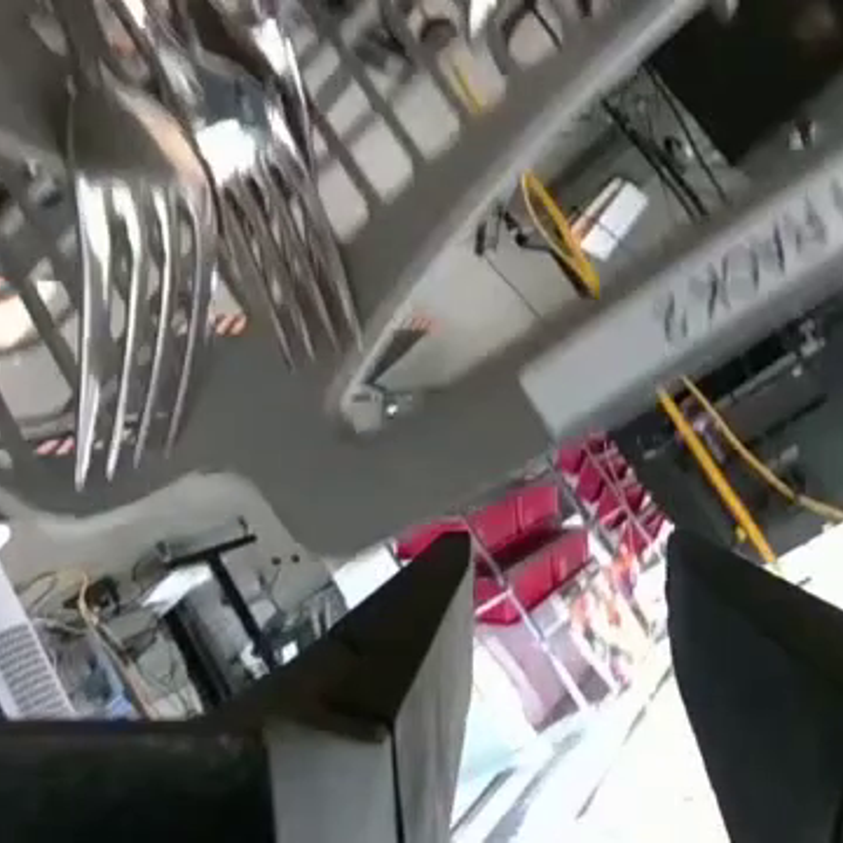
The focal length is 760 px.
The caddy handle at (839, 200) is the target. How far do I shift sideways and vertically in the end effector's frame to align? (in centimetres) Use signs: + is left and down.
-4.3, -4.7
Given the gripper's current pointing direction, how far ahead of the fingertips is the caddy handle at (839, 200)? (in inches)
1.0
